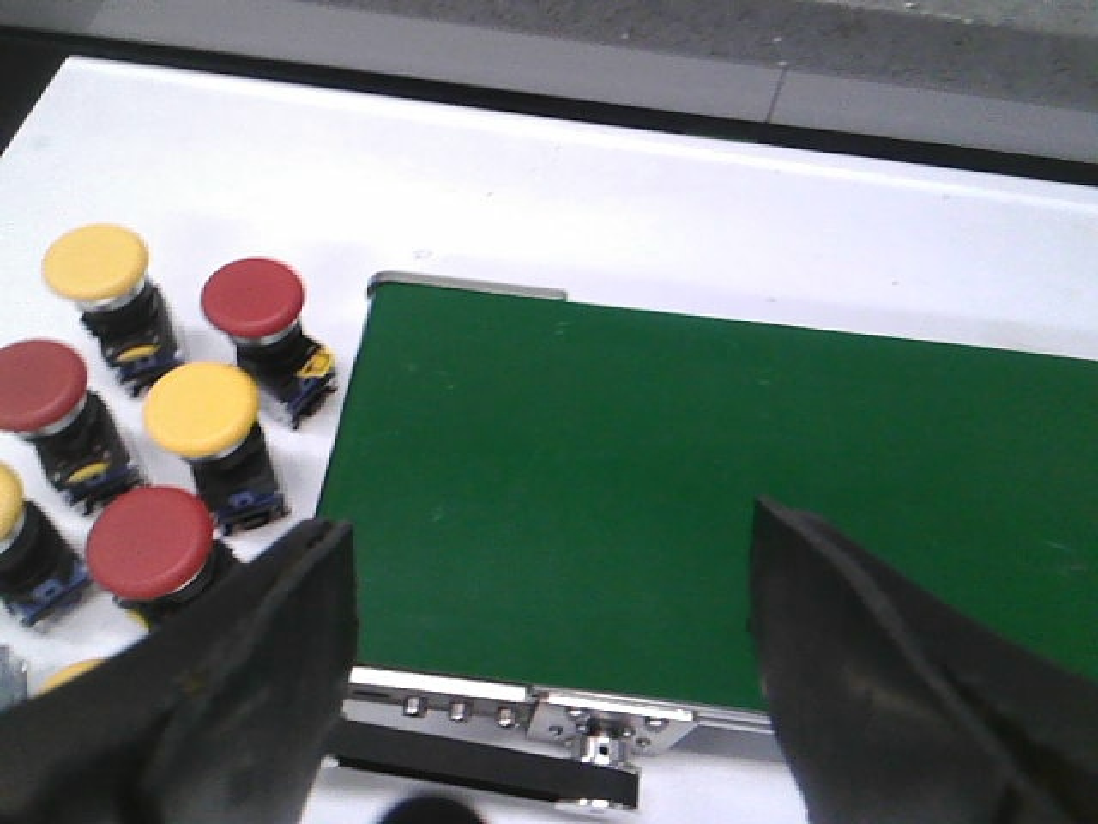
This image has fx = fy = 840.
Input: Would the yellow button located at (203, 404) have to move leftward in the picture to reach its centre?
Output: no
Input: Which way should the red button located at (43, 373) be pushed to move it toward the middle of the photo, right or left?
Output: right
